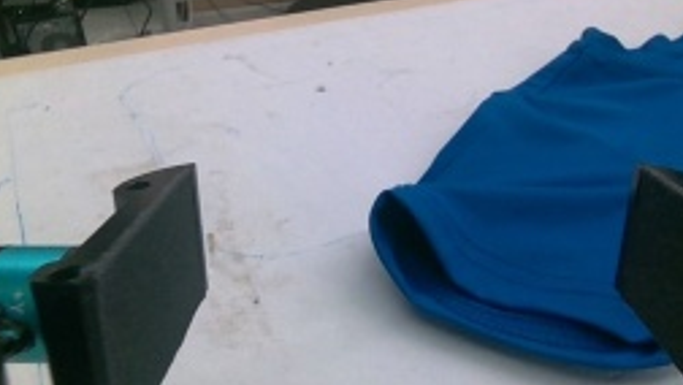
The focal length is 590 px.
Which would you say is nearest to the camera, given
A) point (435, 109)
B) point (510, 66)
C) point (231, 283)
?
point (231, 283)

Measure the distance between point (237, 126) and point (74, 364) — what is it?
20.8cm

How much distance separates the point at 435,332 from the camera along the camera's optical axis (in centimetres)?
16.8

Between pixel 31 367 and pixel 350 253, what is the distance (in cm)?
9.8

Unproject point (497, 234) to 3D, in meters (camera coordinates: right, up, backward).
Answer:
(0.052, -0.014, -0.193)

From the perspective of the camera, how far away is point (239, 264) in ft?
0.628

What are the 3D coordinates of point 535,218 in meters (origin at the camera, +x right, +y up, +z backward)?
(0.066, -0.009, -0.197)

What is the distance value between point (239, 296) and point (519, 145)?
12.8 cm

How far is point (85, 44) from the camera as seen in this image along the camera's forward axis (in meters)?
1.484

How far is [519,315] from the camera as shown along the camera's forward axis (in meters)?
0.168

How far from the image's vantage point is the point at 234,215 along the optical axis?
21.4cm

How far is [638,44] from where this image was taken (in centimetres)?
36.1

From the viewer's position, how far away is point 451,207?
7.67 inches

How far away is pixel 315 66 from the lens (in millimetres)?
329

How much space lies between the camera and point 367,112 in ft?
0.924

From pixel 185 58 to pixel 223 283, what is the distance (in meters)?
0.193

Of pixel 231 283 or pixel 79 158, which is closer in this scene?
pixel 231 283

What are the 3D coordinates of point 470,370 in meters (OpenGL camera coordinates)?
(0.035, -0.048, -0.157)

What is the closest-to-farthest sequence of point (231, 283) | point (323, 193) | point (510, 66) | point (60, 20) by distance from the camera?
point (231, 283)
point (323, 193)
point (510, 66)
point (60, 20)

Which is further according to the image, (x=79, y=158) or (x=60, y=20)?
(x=60, y=20)

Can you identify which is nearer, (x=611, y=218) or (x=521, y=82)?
(x=611, y=218)

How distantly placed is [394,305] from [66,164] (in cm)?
15.1
